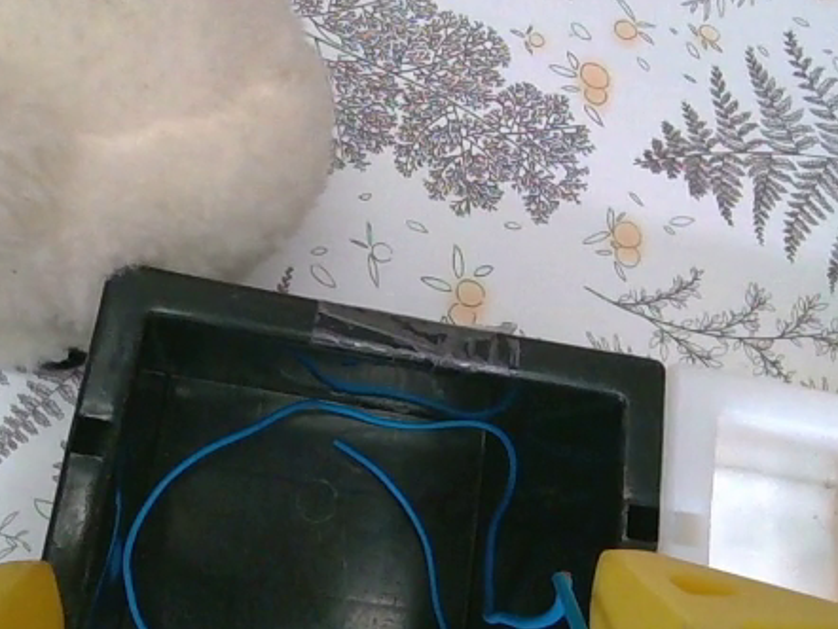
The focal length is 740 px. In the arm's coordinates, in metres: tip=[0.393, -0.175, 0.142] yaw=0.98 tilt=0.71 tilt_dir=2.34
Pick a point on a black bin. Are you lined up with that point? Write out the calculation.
Black bin: pixel (279, 567)
Where the gripper would land, going straight down: (246, 542)
Gap right in the image ≈ 0.009 m
Gap up in the image ≈ -0.007 m
Image right, in the arm's axes = (cos(yaw), sin(yaw)) = (cos(0.98), sin(0.98)) = (0.557, 0.830)
Image up, in the arm's axes = (-sin(yaw), cos(yaw)) = (-0.830, 0.557)
Move = gap right · image right + gap up · image up = 0.009 · (0.557, 0.830) + (-0.007) · (-0.830, 0.557) = (0.011, 0.004) m
Goal = tip + move = (0.393, -0.175) + (0.011, 0.004) = (0.404, -0.171) m
Distance to move = √(0.011² + 0.004²) = 0.012 m
Lined up (within 0.02 m)? 0.012 < 0.02, so yes
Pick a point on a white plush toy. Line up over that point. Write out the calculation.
White plush toy: pixel (52, 89)
Where the gripper would land, going straight down: (246, 542)
Gap right in the image ≈ -0.042 m
Gap up in the image ≈ 0.082 m
Image right, in the arm's axes = (cos(yaw), sin(yaw)) = (cos(0.98), sin(0.98)) = (0.557, 0.830)
Image up, in the arm's axes = (-sin(yaw), cos(yaw)) = (-0.830, 0.557)
Move = gap right · image right + gap up · image up = -0.042 · (0.557, 0.830) + 0.082 · (-0.830, 0.557) = (-0.091, 0.011) m
Goal = tip + move = (0.393, -0.175) + (-0.091, 0.011) = (0.302, -0.164) m
Distance to move = √((-0.091)² + 0.011²) = 0.092 m
Already lined up (within 0.02 m)? 0.092 ≥ 0.02, so no
